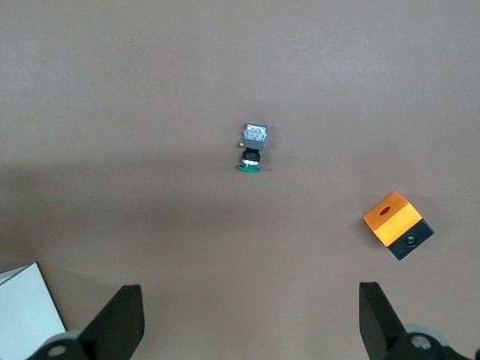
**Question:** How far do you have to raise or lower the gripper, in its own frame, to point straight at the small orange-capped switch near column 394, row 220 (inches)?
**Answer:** Down by 3.4 inches.

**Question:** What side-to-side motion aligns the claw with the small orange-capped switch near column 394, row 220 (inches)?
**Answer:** Right by 7.8 inches.

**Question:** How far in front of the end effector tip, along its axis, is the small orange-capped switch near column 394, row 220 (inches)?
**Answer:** 15.5 inches.

